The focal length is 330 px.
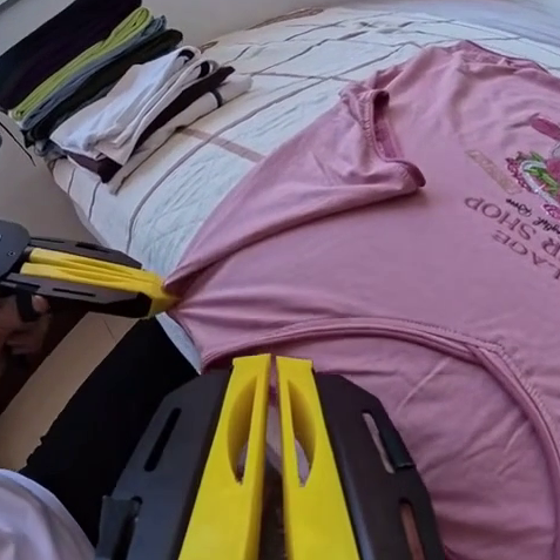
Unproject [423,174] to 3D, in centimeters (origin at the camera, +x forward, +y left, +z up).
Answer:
(25.5, -11.1, 9.1)

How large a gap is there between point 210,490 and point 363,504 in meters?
0.036

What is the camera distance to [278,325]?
0.705ft

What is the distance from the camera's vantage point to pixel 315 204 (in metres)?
0.252

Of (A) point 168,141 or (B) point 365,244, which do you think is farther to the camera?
(A) point 168,141

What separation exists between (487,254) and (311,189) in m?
0.136

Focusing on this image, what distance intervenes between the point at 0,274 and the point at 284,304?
0.197 meters

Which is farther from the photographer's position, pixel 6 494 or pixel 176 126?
pixel 176 126

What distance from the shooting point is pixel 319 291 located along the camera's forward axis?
21.0 cm

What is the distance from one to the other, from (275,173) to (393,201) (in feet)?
0.352

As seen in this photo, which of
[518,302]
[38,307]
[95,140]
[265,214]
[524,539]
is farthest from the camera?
[95,140]

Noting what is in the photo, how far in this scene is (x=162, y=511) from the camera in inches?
2.24

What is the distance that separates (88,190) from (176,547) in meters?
0.621

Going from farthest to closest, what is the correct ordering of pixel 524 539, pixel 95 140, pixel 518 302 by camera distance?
pixel 95 140 → pixel 518 302 → pixel 524 539

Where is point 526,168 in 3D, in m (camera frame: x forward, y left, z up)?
(0.239, -0.201, 0.113)

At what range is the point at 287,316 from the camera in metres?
0.213

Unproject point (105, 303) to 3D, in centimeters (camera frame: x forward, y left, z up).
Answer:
(21.1, 11.9, -0.9)

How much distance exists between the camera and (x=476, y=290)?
0.178m

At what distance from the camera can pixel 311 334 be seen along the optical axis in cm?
19.7

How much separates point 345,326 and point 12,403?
1.699 m

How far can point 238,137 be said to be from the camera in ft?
1.251

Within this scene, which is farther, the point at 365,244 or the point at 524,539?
the point at 365,244

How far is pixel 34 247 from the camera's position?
218 millimetres
